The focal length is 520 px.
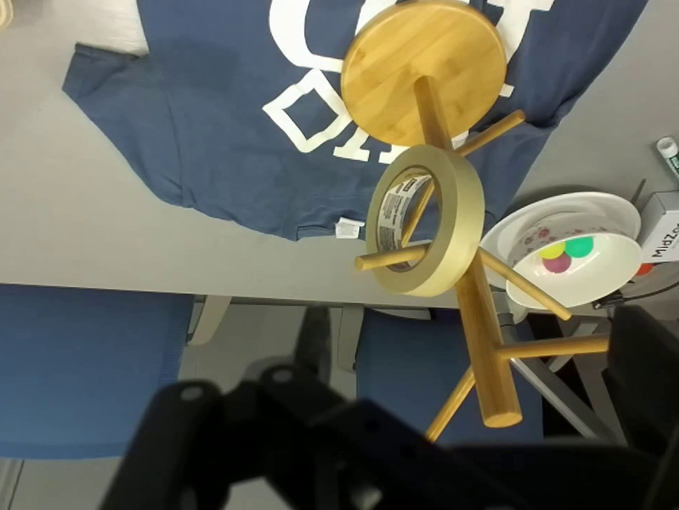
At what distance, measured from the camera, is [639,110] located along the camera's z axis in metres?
0.549

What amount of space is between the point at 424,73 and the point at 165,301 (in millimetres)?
796

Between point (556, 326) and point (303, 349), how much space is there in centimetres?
98.8

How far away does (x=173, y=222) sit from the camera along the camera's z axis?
685mm

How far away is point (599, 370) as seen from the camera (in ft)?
4.267

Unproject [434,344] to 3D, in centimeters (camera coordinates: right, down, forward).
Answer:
(21.0, 19.8, 113.5)

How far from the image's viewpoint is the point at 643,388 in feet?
0.443

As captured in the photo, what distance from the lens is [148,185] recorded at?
625 mm

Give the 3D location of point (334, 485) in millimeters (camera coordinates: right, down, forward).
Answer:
(-1, 44, 99)

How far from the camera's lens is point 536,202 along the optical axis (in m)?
0.662

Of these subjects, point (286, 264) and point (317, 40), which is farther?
point (286, 264)

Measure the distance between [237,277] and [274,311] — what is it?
4.070 ft

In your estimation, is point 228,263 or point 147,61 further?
point 228,263

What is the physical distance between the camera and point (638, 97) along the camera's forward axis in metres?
0.535

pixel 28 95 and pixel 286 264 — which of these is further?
pixel 286 264

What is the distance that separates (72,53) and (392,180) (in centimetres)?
33.1

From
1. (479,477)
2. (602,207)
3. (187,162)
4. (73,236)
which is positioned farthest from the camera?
(73,236)

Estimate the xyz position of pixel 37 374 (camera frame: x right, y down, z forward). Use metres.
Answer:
(-0.556, 0.221, 0.993)

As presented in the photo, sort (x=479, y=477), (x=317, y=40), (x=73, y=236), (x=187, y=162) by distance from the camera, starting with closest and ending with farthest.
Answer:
(x=479, y=477) < (x=317, y=40) < (x=187, y=162) < (x=73, y=236)

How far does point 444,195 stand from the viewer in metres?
0.332

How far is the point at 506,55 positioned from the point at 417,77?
0.084m

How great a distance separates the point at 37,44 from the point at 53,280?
0.391 metres

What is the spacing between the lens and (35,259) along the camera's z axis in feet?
2.411
